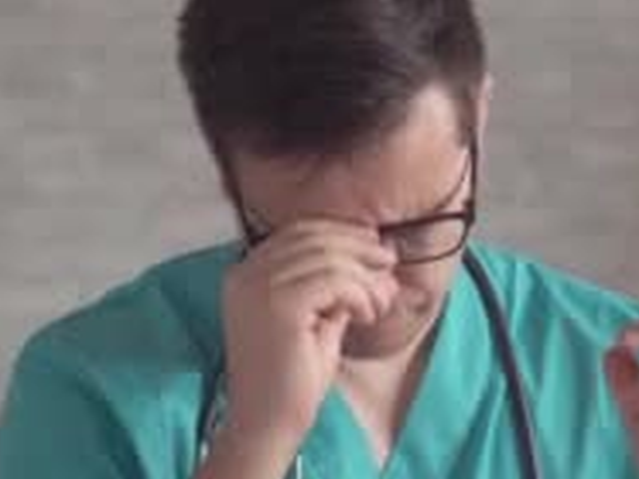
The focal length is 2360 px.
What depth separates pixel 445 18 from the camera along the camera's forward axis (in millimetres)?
1546

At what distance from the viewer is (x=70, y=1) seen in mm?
4025

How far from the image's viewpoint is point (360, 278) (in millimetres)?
1476

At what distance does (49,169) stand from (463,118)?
100.0 inches

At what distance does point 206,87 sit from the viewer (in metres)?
1.54

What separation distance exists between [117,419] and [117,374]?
3 centimetres

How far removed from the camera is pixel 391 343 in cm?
166

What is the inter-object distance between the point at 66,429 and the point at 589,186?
101 inches

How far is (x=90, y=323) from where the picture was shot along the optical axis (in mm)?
1645

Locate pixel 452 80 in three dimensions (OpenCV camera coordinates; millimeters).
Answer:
(87, -103, 1541)

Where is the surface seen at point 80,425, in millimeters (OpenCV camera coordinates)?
(-159, 124, 1586)

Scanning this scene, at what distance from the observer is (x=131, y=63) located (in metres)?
4.03

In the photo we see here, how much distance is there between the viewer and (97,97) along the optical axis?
4032mm

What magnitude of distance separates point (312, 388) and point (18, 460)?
23 cm

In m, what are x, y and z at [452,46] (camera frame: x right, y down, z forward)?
(0.09, -0.13, 1.54)

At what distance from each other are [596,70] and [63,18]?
0.91 metres

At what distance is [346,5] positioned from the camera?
151 cm

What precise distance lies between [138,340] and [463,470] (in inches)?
9.7
